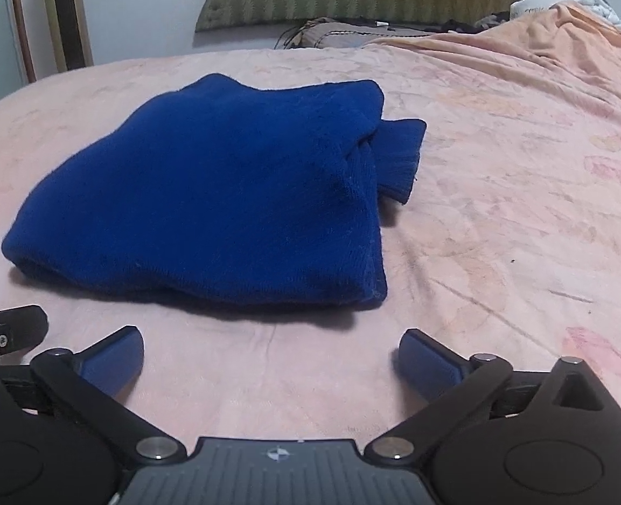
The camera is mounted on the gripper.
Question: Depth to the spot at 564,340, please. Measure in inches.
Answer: Roughly 6.0 inches.

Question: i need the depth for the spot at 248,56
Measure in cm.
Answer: Looks like 64.6 centimetres.

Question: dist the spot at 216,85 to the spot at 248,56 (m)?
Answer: About 0.345 metres, straight-line.

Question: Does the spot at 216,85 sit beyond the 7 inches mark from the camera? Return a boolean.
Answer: True

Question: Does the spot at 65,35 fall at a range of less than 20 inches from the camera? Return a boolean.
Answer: False

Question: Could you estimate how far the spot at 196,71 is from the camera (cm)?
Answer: It's roughly 57.2 centimetres from the lens.

